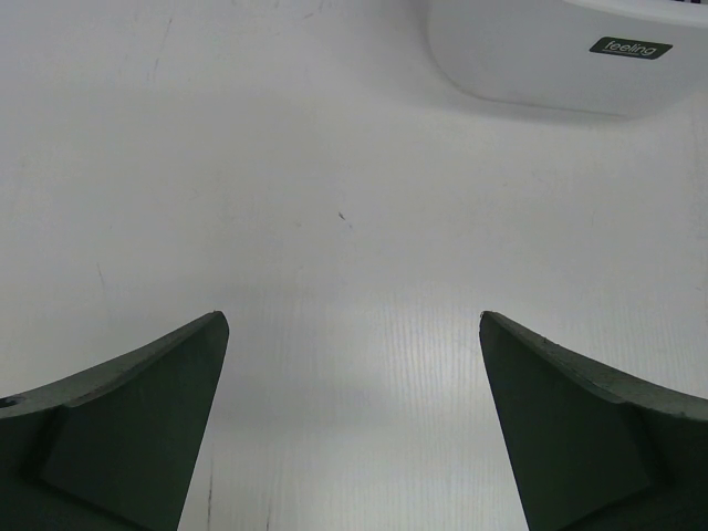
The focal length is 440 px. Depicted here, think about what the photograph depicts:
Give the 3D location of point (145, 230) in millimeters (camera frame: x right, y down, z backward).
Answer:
(-160, -32, -327)

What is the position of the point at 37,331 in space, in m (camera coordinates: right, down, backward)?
(-0.231, 0.043, -0.310)

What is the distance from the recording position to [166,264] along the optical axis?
12.73 inches

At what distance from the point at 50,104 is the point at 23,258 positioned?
123mm

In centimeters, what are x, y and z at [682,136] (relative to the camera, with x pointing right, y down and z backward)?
(27.8, -11.6, -36.6)

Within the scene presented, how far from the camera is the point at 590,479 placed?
80 millimetres

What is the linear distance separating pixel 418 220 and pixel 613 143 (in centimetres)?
18.2

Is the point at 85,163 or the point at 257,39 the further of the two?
the point at 257,39

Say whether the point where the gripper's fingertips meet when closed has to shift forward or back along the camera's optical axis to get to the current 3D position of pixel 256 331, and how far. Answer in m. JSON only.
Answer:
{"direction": "forward", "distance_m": 0.170}

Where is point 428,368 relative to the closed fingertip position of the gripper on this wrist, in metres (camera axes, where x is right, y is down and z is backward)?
(0.055, 0.055, -0.174)

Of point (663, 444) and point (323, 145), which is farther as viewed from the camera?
point (323, 145)

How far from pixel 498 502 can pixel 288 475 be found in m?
0.153

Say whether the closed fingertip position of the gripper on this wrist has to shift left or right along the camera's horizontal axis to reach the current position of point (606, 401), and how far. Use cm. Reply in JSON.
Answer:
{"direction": "right", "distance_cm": 4.5}

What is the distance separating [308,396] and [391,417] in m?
0.062

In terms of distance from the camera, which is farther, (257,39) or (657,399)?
(257,39)

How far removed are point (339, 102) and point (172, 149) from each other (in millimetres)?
138

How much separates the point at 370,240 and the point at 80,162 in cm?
23.2

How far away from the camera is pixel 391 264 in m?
0.333

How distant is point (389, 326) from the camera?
0.326 meters

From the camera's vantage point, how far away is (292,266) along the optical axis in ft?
1.079

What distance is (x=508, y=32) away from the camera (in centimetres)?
26.8

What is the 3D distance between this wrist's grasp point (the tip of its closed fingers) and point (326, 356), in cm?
17.7

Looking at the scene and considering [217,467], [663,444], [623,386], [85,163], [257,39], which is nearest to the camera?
[663,444]

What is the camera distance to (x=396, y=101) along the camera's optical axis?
0.355m

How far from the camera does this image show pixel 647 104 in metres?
0.338

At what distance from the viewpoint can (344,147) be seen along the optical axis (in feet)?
1.135

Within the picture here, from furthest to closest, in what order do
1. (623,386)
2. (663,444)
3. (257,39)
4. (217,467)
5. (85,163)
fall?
1. (257,39)
2. (85,163)
3. (217,467)
4. (623,386)
5. (663,444)
